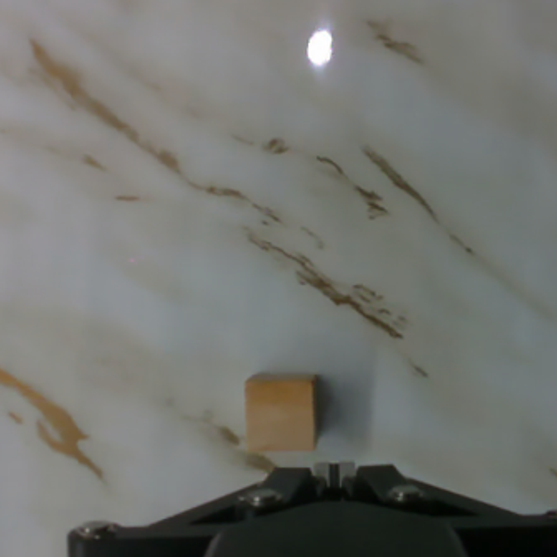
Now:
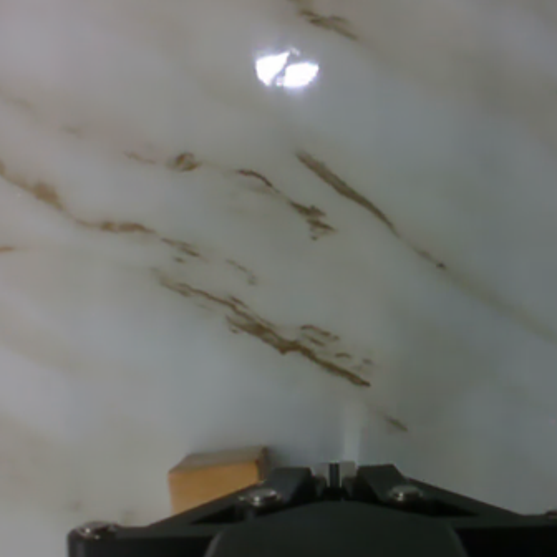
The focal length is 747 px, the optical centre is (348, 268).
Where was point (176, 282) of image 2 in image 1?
[260, 240]
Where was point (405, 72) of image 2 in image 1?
[458, 93]
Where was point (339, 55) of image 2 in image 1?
[405, 74]
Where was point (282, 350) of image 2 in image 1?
[337, 302]
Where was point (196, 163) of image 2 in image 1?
[285, 148]
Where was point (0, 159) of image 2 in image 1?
[134, 129]
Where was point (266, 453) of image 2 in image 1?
[317, 379]
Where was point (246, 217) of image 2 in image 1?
[320, 195]
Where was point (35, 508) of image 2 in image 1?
[136, 400]
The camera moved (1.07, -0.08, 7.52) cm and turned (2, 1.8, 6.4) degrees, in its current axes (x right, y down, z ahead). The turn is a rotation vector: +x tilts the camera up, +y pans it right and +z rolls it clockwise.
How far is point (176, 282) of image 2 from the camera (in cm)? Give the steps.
Match in image 1: (260, 240)
Lens distortion: small
Corrected for the turn = (260, 240) rotated by (-2, -1.8, -6.4) degrees = (235, 277)
Parallax in x = 235 - 176 = 59 px
Pixels from centre = 235 - 348 = -113 px
Depth = (focal length * move right - pixels from centre * move ahead) / parallax = (747 * 1.07 - (-113) * 7.52) / 59 = (799.29 - (-849.76)) / 59 = 1649.05 / 59 = 27.9 cm
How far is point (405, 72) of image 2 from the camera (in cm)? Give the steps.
Match in image 1: (458, 93)
Lens distortion: small
Corrected for the turn = (458, 93) rotated by (-2, -1.8, -6.4) degrees = (415, 111)
Parallax in y = 111 - 72 = 39 px
Pixels from centre = 111 - 268 = -157 px
Depth = (focal length * move down - pixels from centre * move ahead) / parallax = (747 * (-0.08) - (-157) * 7.52) / 39 = (-59.76 - (-1180.64)) / 39 = 1120.88 / 39 = 28.7 cm
